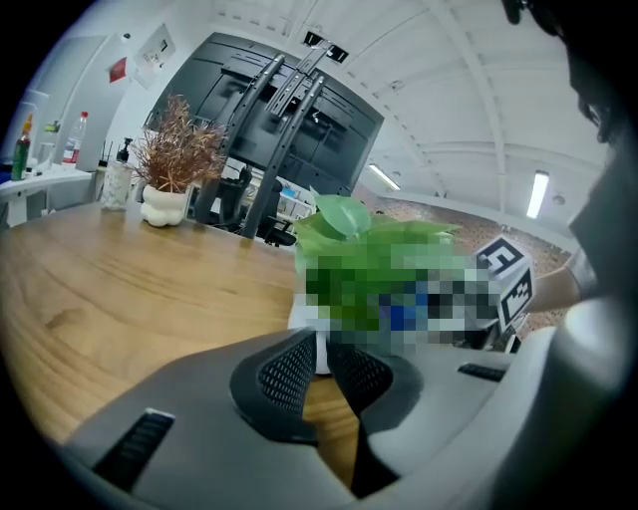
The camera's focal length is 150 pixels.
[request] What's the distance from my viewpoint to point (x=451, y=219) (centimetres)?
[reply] about 304.4 centimetres
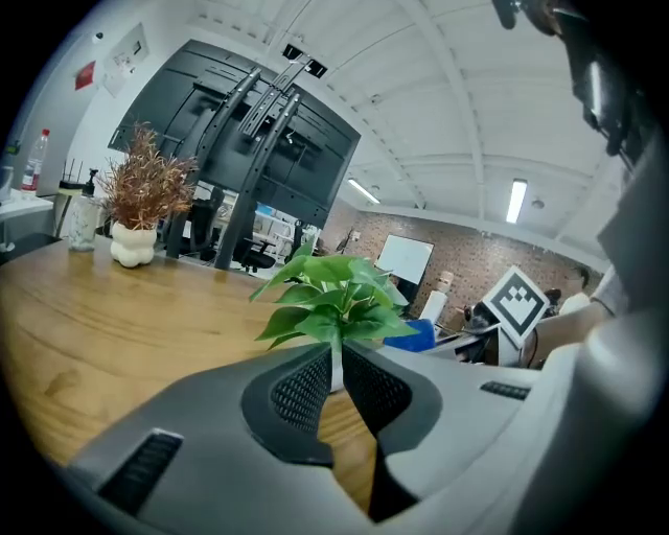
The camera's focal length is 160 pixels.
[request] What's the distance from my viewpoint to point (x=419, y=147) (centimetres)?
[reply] about 215.8 centimetres
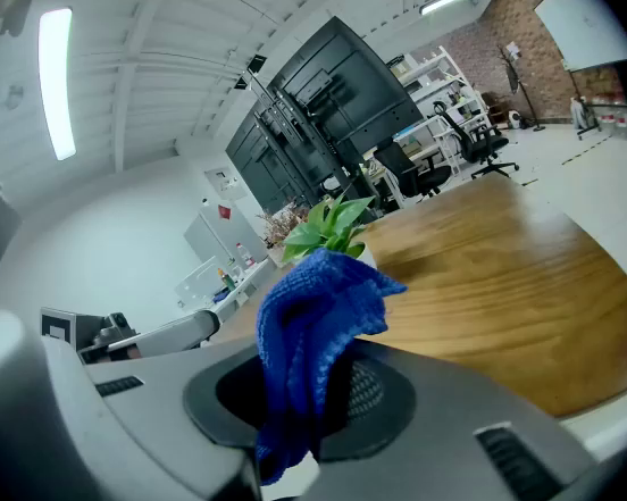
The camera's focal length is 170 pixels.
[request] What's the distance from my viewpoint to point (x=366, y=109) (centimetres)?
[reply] about 65.6 centimetres
